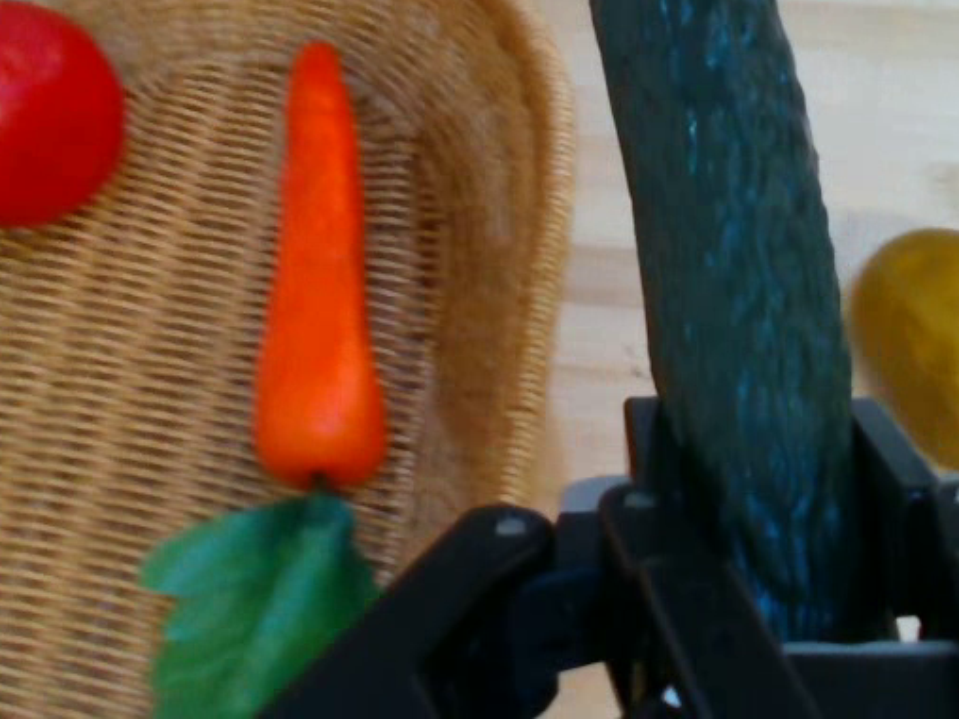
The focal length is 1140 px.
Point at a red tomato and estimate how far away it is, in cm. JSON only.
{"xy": [31, 91], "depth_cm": 37.4}
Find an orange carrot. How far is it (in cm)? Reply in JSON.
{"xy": [321, 421], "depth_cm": 34.5}
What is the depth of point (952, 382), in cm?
34.3
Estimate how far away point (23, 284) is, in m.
0.410
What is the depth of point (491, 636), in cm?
12.4
